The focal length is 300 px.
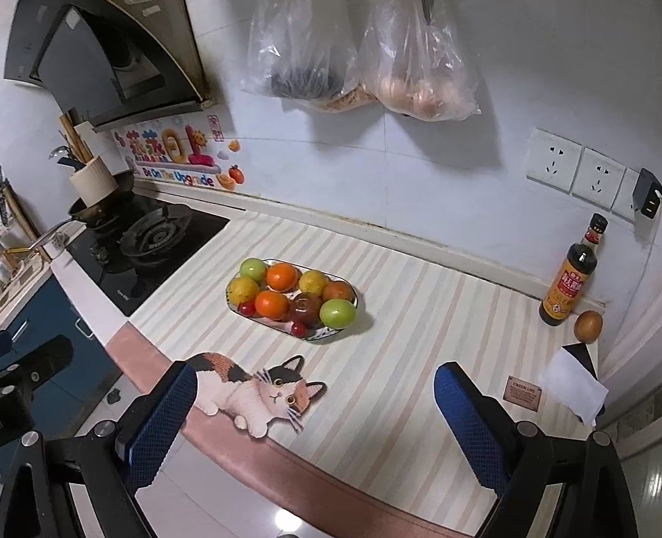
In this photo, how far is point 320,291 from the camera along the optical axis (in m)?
0.567

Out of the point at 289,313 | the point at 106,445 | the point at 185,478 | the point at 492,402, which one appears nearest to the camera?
the point at 106,445

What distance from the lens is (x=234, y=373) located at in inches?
19.85

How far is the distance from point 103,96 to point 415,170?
2.610 feet

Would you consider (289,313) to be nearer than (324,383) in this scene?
No

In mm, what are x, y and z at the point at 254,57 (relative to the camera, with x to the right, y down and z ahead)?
(-114, -334, 384)

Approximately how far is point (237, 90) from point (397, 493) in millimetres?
841

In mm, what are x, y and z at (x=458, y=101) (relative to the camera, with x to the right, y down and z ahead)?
(172, -223, 336)

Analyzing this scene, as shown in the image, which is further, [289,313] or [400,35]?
[289,313]

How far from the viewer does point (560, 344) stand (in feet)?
1.526

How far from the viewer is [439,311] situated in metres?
0.560

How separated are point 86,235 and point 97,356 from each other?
0.654 metres

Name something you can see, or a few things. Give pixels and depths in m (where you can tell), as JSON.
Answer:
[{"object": "oval plate", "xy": [329, 332], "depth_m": 0.530}, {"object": "dark red apple", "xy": [305, 310], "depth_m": 0.517}, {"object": "white paper", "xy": [571, 390]}, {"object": "sauce bottle", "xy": [569, 280], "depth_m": 0.421}]

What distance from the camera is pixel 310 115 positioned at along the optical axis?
569 mm

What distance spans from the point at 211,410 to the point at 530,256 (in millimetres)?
666

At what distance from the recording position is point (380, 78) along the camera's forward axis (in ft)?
1.171

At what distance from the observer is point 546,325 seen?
50.0cm

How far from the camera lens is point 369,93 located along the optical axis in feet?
1.447
